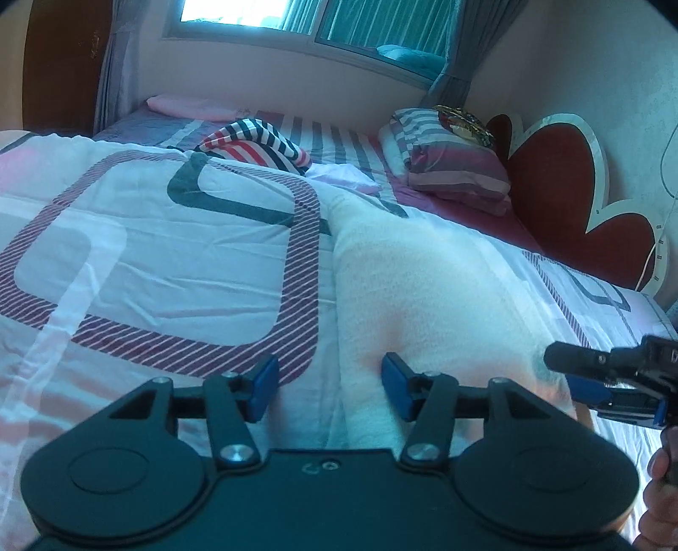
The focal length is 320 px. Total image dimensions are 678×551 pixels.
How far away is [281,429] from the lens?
14.4 cm

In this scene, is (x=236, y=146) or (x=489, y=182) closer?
(x=236, y=146)

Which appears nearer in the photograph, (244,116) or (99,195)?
(99,195)

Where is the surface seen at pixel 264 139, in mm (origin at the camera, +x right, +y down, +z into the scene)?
(-173, -375, 726)

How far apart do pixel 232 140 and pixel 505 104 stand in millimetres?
1753

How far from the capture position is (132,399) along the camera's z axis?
7.9 cm

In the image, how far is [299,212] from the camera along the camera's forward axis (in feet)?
0.953

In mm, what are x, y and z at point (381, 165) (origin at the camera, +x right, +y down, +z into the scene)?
(215, -541, 1318)

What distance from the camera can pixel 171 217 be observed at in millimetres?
231

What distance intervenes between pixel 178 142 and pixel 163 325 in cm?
111.0

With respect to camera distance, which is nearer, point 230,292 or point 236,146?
point 230,292

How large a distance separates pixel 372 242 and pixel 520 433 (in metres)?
0.166

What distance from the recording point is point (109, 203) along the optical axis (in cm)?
22.2

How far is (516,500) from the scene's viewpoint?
4.1cm

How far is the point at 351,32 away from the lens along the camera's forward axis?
4.953ft

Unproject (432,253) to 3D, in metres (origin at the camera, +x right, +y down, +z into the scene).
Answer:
(0.070, -0.024, 0.212)

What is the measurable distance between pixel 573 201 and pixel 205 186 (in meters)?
1.372

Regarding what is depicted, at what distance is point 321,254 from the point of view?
9.99 inches

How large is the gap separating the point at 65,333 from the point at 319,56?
1.833 meters

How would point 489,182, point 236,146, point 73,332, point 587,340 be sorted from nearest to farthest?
1. point 73,332
2. point 587,340
3. point 236,146
4. point 489,182

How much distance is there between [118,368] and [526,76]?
2.219 meters

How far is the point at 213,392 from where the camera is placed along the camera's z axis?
0.088 metres

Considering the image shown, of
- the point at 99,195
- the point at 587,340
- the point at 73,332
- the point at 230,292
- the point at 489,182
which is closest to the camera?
the point at 73,332
